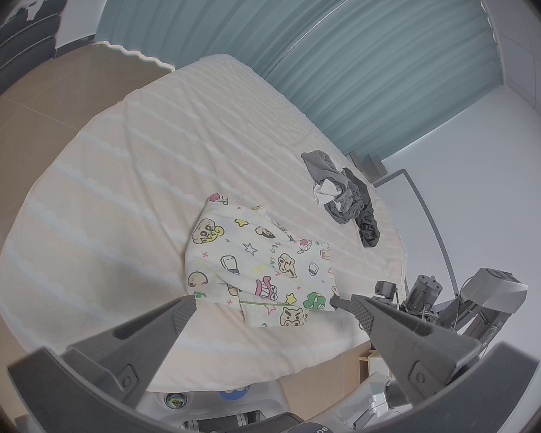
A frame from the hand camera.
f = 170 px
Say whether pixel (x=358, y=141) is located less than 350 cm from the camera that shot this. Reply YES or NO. YES
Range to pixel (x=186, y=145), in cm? 32.9
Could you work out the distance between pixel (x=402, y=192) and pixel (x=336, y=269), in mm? 1613
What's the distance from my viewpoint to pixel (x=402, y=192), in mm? 1482
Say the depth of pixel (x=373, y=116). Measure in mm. 1359
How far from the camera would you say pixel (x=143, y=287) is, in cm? 17.7
